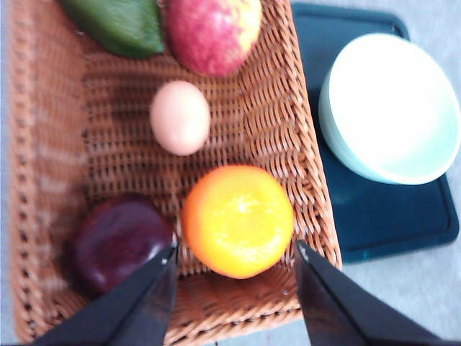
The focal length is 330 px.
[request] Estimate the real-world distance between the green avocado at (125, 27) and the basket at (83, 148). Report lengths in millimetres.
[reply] 92 millimetres
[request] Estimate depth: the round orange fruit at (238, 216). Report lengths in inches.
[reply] 8.2 inches
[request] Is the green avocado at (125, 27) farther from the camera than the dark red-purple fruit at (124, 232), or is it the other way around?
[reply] the green avocado
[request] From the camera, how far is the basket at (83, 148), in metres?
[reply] 0.243 metres
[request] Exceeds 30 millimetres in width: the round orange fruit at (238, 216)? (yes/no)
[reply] yes
